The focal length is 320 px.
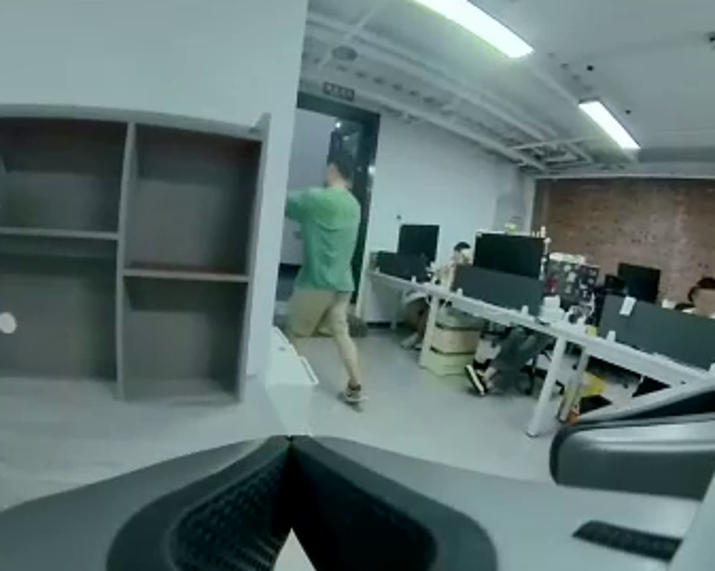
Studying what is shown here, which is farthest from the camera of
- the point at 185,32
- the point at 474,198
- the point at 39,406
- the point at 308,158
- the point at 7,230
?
the point at 474,198

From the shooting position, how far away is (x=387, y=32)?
90.94 inches

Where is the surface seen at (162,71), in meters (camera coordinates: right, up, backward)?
(-0.396, 0.474, -0.528)

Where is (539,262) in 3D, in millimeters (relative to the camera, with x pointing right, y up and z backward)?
(1308, 162, -2249)

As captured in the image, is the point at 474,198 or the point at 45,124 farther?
the point at 474,198

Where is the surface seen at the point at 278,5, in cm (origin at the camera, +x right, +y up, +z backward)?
(-15.5, 69.4, -62.5)

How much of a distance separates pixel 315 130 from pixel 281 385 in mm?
3754

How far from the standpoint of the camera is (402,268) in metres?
3.505

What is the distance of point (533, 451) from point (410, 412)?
33.88 inches

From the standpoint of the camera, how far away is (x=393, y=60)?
2.516 meters

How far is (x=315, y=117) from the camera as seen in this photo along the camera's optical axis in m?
3.930

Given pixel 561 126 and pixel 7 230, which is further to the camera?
pixel 561 126

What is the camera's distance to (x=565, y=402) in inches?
99.37

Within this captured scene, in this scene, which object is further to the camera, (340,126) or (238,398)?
(340,126)

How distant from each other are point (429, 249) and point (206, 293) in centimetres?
287.1

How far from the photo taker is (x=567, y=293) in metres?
2.227

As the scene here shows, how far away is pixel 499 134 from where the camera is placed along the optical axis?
431.4 centimetres

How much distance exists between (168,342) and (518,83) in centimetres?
374.8

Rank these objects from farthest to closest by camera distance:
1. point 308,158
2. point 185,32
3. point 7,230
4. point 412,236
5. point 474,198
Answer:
point 474,198
point 308,158
point 412,236
point 185,32
point 7,230

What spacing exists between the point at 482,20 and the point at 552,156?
3888mm

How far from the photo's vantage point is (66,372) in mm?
533

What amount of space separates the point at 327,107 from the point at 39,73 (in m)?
3.424

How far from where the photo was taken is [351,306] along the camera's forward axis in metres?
4.136
